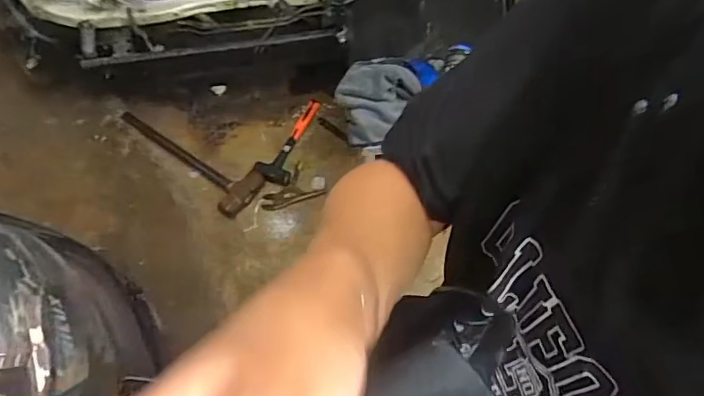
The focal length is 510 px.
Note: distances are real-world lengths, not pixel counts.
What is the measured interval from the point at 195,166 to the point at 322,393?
164.0 centimetres

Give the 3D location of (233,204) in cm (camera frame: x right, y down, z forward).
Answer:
(-37.1, 2.0, 158.3)

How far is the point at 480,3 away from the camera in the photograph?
1605 mm

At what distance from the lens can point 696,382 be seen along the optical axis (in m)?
0.20

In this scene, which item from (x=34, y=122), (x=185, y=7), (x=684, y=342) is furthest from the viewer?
(x=34, y=122)

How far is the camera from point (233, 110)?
1.80 meters

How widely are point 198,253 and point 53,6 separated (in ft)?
2.56

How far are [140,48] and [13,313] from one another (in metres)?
1.21

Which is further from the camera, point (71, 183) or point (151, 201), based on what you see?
point (71, 183)

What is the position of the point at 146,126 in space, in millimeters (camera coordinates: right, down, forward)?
(-693, -240, 1706)

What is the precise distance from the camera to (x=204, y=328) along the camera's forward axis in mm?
1440

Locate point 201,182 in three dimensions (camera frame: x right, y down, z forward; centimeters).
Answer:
(-49.7, -5.2, 166.9)

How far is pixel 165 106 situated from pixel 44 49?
0.43 meters

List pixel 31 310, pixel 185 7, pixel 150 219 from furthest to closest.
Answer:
1. pixel 150 219
2. pixel 185 7
3. pixel 31 310

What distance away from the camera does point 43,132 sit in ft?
5.71

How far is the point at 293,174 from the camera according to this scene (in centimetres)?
167.3

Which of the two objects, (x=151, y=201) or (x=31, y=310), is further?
(x=151, y=201)

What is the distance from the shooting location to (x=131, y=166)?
1.64 m

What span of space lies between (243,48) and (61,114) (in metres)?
0.79

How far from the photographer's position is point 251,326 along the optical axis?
0.515ft

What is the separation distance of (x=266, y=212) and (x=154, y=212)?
0.35 meters

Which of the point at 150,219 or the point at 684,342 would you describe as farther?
the point at 150,219

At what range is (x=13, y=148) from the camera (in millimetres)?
1700
